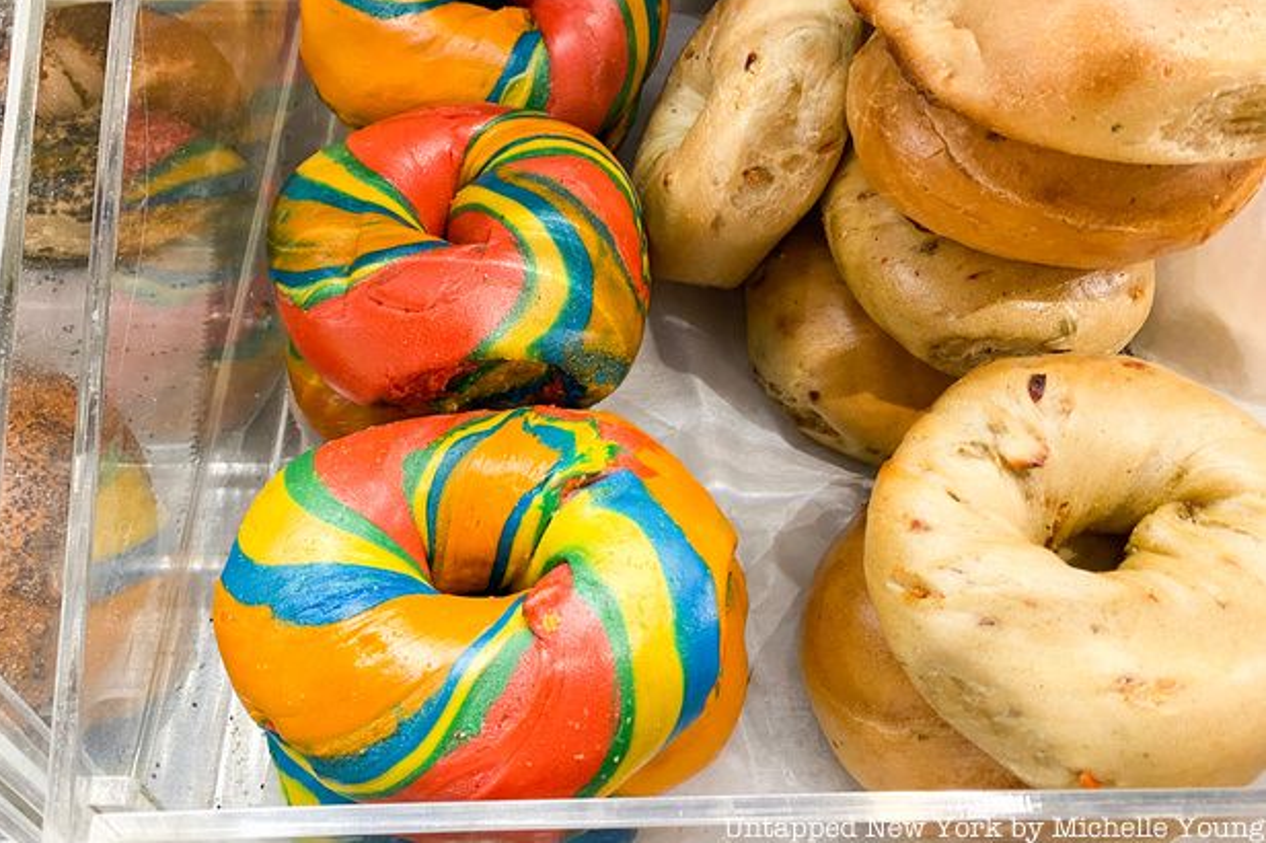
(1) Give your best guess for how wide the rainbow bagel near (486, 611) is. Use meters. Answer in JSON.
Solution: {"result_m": 0.14}
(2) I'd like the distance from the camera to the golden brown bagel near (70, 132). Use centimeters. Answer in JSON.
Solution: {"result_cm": 55}
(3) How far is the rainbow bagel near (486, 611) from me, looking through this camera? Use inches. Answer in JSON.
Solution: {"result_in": 20}
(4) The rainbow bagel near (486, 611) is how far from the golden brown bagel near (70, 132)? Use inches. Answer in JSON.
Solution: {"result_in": 7}
